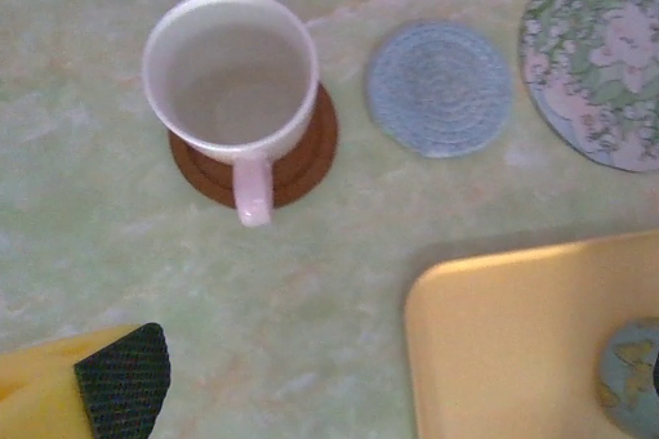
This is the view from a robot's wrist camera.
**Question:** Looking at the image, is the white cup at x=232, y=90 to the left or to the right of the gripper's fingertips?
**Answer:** left

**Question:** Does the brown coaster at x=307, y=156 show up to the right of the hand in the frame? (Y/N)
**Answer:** N

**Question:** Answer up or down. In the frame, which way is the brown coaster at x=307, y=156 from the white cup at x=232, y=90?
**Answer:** down

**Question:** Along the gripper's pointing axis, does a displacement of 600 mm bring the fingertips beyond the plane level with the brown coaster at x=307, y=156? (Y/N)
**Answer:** Y

